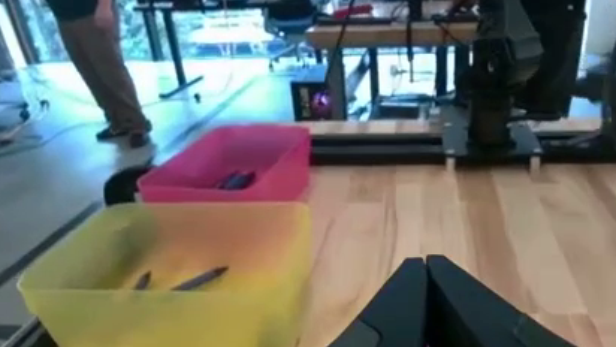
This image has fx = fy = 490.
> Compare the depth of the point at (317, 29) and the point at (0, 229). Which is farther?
point at (0, 229)
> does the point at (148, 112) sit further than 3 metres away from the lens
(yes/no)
Yes.
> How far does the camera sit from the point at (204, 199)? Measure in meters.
0.5
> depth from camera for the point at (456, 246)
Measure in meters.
0.4
